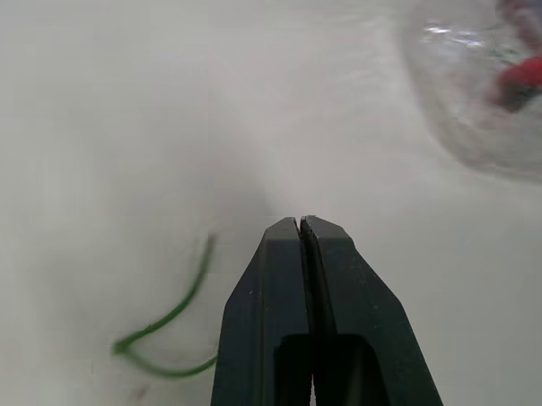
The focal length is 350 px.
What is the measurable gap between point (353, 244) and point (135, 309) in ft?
0.26

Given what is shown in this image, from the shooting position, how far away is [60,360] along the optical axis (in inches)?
4.05

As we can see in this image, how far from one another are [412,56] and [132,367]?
263 millimetres

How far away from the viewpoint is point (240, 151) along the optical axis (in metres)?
0.16

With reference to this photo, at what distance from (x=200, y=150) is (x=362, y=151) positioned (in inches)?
3.55

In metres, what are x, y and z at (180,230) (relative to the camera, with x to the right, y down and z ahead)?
(-0.034, 0.011, 0.134)

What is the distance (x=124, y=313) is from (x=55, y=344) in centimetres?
2.1

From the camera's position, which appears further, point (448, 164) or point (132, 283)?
point (448, 164)

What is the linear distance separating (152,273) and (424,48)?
261 millimetres

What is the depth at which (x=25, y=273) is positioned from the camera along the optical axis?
0.11 m

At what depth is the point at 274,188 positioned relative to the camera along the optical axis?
158 mm

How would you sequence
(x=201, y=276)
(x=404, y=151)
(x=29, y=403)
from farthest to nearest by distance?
(x=404, y=151)
(x=201, y=276)
(x=29, y=403)

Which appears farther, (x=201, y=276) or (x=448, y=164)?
(x=448, y=164)

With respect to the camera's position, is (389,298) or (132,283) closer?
(389,298)

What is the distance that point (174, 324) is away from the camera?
119 mm

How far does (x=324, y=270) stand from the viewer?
68 mm

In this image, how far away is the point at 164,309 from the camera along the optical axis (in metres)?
0.12

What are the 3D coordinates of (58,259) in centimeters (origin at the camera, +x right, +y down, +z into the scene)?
(-7.0, 1.9, 11.5)

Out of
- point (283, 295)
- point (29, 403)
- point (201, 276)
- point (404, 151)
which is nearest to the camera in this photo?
point (283, 295)

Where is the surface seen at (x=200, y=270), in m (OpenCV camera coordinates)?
(-0.026, 0.025, 0.130)

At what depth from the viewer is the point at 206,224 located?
0.14 metres

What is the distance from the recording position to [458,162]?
8.74 inches

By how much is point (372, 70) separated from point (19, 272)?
0.725 feet
